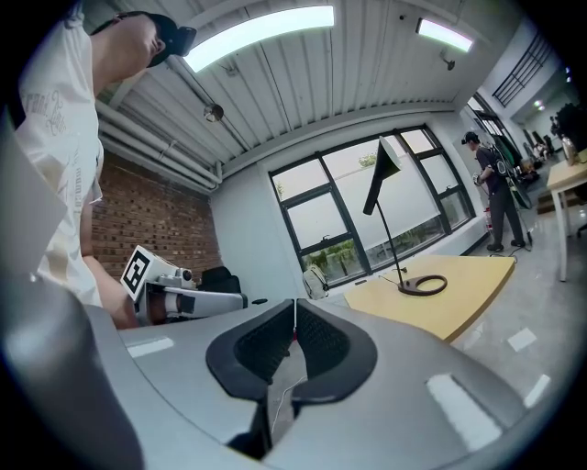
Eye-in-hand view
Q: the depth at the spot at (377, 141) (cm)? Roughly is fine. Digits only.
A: 214
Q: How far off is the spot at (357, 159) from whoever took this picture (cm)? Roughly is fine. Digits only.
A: 218
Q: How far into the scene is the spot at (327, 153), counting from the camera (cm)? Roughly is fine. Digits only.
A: 226
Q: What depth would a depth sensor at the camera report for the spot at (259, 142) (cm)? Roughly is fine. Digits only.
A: 203
